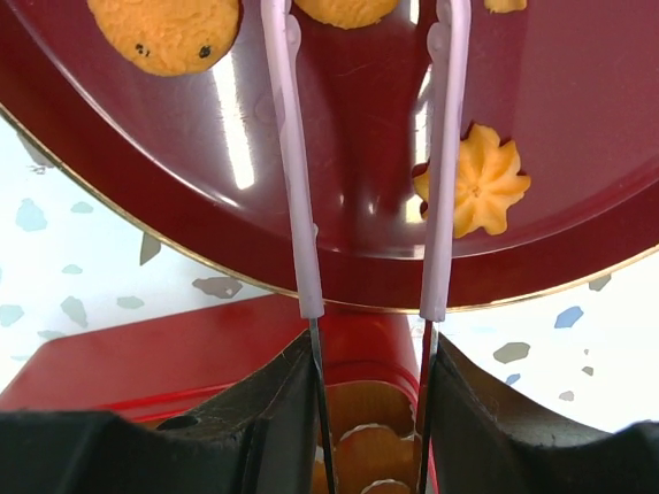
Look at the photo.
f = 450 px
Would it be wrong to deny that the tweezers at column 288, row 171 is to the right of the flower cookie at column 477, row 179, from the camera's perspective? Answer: No
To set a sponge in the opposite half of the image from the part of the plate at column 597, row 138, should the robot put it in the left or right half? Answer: Left
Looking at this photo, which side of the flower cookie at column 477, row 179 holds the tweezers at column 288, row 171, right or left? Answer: Left
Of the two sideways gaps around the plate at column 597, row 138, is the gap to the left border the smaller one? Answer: No
